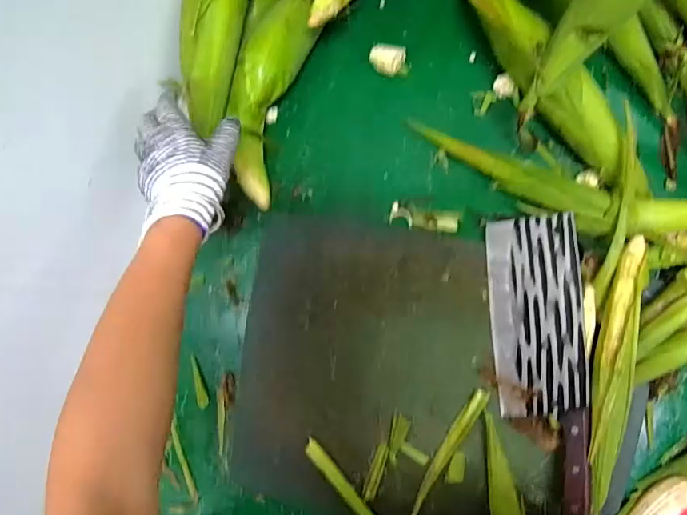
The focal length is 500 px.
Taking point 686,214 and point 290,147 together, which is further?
point 290,147

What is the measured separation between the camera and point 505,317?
45.9 cm

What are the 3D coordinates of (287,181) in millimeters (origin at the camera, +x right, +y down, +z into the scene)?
(-64, -86, 553)

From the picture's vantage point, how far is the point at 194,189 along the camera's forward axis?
38.2cm

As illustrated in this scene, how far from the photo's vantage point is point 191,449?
539 millimetres

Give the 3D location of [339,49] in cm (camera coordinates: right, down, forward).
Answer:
(-1.1, -25.2, 56.0)

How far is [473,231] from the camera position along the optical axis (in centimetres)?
49.4

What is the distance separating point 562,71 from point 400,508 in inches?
18.43

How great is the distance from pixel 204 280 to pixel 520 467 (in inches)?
15.95

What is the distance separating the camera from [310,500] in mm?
498

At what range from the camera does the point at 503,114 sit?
1.671 ft

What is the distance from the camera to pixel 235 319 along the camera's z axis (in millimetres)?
540

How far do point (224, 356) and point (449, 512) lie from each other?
11.73 inches

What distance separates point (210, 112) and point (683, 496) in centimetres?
64.2

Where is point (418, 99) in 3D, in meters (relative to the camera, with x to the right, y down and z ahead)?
(0.079, -0.178, 0.529)

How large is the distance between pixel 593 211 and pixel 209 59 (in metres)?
0.416

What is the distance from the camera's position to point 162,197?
1.255 feet

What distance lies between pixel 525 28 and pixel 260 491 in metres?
0.572

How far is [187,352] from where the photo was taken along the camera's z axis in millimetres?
553
